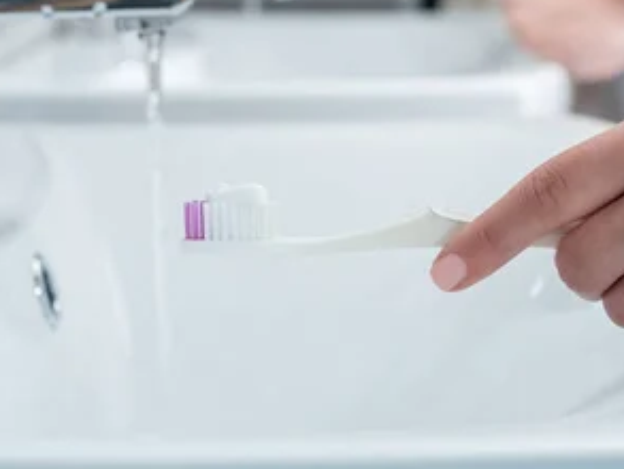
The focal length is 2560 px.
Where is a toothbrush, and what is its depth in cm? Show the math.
Pixel: (260, 233)
Edge pixels: (184, 220), (554, 241)
Size in pixels = √((554 − 184)² + (241 − 220)²) = 371 px
Physical size ≈ 12.6 cm
Distance from the camera = focal length × physical size ÷ size in pixels = 2560 × 12.6 ÷ 371 = 86.9 cm
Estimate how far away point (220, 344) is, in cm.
100.3
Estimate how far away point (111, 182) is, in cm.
110.7
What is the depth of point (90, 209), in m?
1.085
